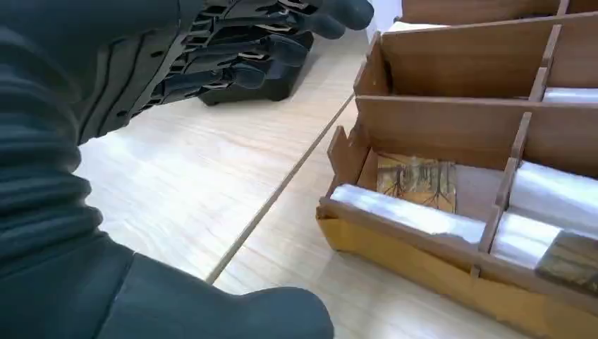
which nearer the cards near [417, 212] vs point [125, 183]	the cards near [417, 212]
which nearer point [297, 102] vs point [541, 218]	point [541, 218]
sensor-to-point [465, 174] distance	7.9 in
